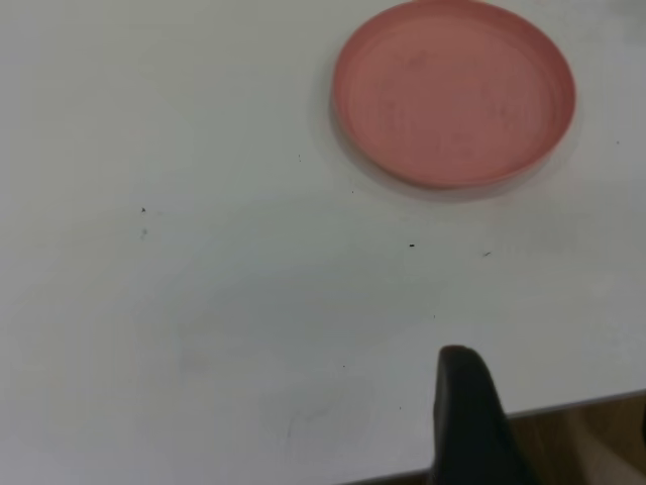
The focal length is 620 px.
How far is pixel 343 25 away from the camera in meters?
0.575

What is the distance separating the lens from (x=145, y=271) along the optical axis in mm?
467

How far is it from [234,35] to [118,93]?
0.385 ft

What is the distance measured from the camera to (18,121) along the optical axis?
0.532m

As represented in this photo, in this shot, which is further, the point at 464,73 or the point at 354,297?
the point at 464,73

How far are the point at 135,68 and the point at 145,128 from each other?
0.069 meters

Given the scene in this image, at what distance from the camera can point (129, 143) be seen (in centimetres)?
51.9

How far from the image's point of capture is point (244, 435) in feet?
1.351

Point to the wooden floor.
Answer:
(585,445)

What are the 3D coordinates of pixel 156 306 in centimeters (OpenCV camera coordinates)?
(-12.6, 4.2, 45.4)

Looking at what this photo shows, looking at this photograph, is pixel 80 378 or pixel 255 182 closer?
pixel 80 378

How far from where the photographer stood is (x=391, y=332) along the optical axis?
1.450 feet

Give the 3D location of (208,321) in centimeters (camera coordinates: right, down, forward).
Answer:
(-8.8, 5.2, 44.8)

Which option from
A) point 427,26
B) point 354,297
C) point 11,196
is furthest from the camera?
point 427,26

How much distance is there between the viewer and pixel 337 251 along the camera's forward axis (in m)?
0.472

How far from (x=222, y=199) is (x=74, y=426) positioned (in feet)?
0.642

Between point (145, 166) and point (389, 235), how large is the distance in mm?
207

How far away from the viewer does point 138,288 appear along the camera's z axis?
0.461 meters
